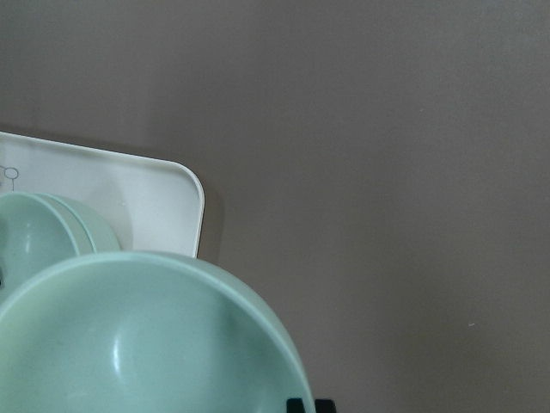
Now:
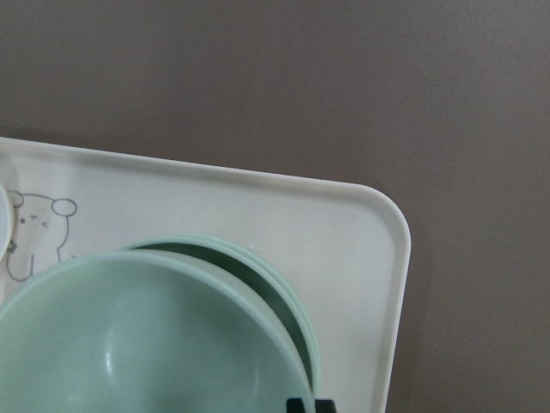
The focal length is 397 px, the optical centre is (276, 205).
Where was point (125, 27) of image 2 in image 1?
[47, 56]
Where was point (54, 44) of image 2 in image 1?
[7, 66]
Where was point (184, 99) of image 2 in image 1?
[81, 104]
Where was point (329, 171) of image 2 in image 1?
[164, 153]
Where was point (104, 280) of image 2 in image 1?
[7, 211]
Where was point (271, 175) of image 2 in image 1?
[128, 155]
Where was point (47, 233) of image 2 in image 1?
[1, 190]
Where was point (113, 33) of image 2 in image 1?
[41, 59]
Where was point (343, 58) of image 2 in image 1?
[173, 79]
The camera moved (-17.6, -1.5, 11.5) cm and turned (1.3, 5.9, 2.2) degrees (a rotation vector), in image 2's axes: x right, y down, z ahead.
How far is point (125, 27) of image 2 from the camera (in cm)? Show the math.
Match in image 1: (47, 56)
Lens distortion: small
Corrected for the turn = (47, 56) rotated by (-1.3, -5.9, -2.2) degrees = (-15, 66)
Disparity in x = -15 - 125 = -140 px
Pixels from centre = -15 - 276 = -291 px
Depth = (focal length * move right - pixels from centre * move ahead) / disparity = (397 * (-17.6) - (-291) * 11.5) / (-140) = (-6987.2 - (-3346.5)) / (-140) = -3640.7 / (-140) = 26.0 cm
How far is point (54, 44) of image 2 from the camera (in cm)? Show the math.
Match in image 1: (7, 66)
Lens distortion: small
Corrected for the turn = (7, 66) rotated by (-1.3, -5.9, -2.2) degrees = (-60, 77)
Disparity in x = -60 - 54 = -114 px
Pixels from centre = -60 - 276 = -336 px
Depth = (focal length * move right - pixels from centre * move ahead) / disparity = (397 * (-17.6) - (-336) * 11.5) / (-114) = (-6987.2 - (-3864)) / (-114) = -3123.2 / (-114) = 27.4 cm
